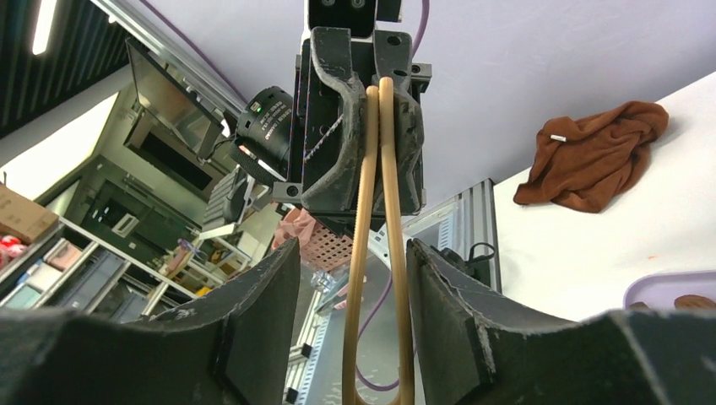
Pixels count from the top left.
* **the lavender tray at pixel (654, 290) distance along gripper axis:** 102 millimetres
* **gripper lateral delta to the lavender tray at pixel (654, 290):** 342 millimetres to the right
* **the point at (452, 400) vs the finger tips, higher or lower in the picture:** lower
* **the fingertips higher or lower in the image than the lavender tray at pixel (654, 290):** higher
